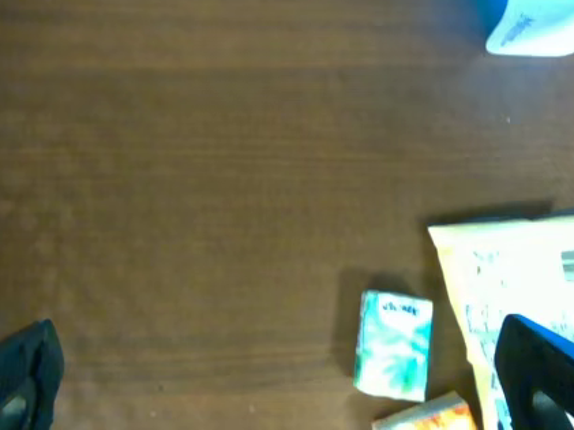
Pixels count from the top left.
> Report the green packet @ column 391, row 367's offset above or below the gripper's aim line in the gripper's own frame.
7.9 inches down
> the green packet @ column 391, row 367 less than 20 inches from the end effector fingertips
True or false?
true
